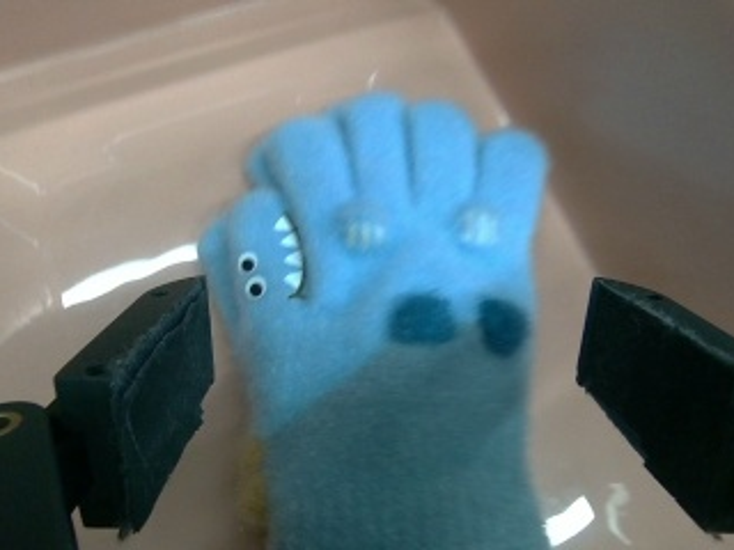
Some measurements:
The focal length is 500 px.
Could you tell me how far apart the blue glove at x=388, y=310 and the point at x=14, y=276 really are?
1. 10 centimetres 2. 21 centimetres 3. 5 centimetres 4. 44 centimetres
1
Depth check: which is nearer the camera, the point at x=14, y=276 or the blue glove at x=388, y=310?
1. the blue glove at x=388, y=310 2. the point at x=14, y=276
1
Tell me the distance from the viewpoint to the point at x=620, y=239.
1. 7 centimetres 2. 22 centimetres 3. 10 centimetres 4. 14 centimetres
4
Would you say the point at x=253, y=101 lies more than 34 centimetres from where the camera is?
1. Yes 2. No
2
